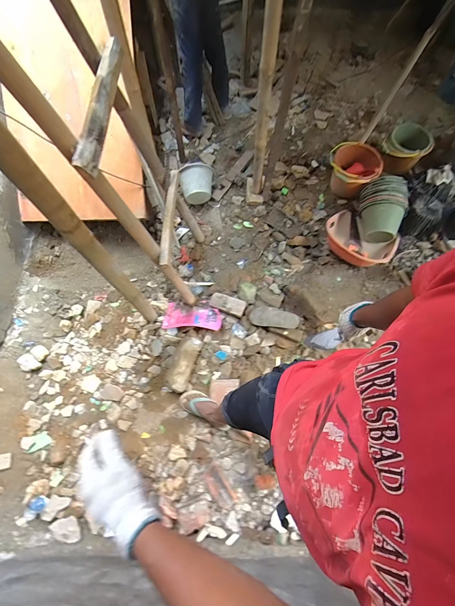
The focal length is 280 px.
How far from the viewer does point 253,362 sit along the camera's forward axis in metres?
1.59

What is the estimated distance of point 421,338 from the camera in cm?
25.3

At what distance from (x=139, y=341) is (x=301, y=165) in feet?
5.87

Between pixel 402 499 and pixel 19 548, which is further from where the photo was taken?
pixel 19 548

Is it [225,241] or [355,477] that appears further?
[225,241]

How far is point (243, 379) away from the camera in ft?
5.10

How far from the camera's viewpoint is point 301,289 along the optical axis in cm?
174.2

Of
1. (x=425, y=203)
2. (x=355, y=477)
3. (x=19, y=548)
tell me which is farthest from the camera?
(x=425, y=203)

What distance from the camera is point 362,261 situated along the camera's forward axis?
1.74 metres

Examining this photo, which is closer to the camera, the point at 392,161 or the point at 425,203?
the point at 425,203

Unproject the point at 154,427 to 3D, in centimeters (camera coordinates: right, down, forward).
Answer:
(-36.5, 62.6, 142.1)

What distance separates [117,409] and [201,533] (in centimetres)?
68.3

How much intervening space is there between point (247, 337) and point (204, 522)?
89.2 centimetres

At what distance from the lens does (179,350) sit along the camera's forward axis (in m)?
1.52

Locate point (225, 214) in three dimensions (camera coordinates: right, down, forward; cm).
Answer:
(-1.7, -62.0, 199.4)

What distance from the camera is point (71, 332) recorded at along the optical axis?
165.4 centimetres

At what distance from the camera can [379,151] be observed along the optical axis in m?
2.06

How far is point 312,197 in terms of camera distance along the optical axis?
206.7 centimetres

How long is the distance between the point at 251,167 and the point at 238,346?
1.37 m

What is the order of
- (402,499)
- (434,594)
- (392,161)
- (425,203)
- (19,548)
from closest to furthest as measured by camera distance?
(434,594) < (402,499) < (19,548) < (425,203) < (392,161)

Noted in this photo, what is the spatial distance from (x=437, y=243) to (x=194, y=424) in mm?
1933

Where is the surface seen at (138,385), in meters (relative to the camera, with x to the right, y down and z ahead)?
(-0.473, 0.438, 1.498)

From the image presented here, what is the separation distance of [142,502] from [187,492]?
1.09 metres
